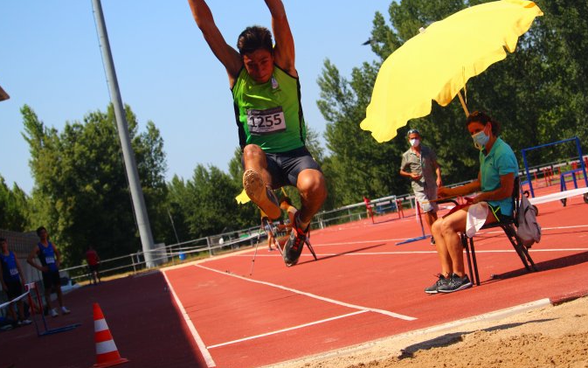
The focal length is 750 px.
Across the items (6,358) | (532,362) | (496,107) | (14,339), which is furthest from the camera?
(496,107)

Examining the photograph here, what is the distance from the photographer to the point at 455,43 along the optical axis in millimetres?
7418

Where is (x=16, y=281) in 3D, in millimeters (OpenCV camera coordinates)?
(-5547, 1936, 14992)

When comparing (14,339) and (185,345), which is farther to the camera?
(14,339)

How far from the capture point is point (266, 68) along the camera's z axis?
5714mm

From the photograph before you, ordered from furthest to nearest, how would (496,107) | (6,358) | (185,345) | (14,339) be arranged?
(496,107) → (14,339) → (6,358) → (185,345)

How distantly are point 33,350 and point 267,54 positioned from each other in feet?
23.5

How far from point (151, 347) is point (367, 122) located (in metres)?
3.94

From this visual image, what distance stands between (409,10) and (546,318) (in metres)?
51.1

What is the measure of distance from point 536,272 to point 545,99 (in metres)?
44.5

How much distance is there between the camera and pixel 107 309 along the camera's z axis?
1714 centimetres

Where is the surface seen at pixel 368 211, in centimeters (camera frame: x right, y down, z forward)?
(359, 131, 3619)

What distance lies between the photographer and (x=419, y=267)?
1124 cm

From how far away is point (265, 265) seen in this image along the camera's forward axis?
2104cm

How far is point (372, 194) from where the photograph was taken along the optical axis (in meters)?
53.4

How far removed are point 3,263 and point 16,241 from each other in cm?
1102

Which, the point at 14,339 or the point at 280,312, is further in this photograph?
the point at 14,339

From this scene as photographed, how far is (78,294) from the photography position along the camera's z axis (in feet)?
91.8

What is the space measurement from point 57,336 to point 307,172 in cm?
827

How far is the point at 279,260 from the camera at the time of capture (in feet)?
69.4

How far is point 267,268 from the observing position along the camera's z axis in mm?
19356

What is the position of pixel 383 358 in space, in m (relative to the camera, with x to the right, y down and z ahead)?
(0.67, 1.32, 5.68)

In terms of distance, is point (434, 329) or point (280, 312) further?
point (280, 312)
